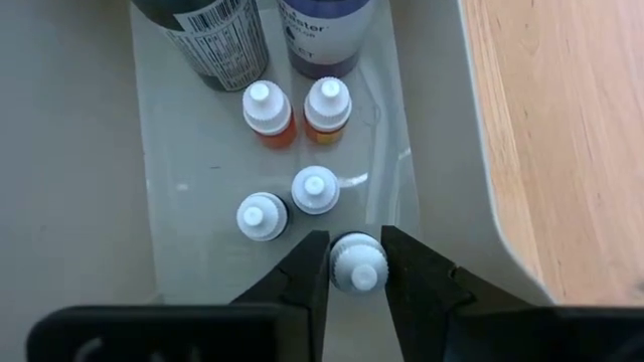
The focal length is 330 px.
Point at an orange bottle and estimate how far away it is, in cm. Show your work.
Pixel: (269, 117)
Edges: (252, 128), (288, 100)
Apparent size = sqrt((288 - 252)**2 + (128 - 100)**2) = 46 px
Actual size ~ 1.7 cm
Depth = focal length * actual size / apparent size = 330 * 1.7 / 46 = 12.2 cm
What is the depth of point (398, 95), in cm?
15.7
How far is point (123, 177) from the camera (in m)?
0.135
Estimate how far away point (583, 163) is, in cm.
15.9
